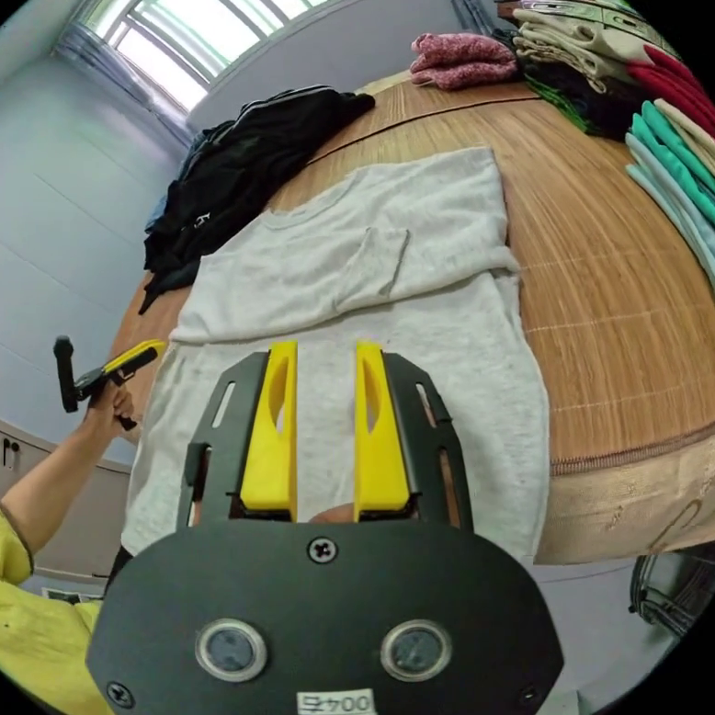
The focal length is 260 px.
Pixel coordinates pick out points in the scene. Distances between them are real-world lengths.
straight-line distance pixel (521, 530) to pixel (497, 341): 14.2 cm
pixel (404, 573) camera range: 4.1 cm
nearer of pixel (144, 225) and pixel (403, 582): Pixel (403, 582)
